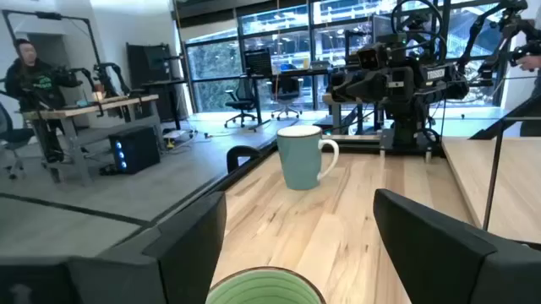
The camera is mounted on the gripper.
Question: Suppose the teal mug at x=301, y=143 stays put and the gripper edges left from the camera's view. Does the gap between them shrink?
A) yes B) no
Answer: B

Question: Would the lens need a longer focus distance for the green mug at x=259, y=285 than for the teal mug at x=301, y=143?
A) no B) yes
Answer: A

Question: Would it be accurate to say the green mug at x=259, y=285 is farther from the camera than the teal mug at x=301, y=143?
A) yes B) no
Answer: B

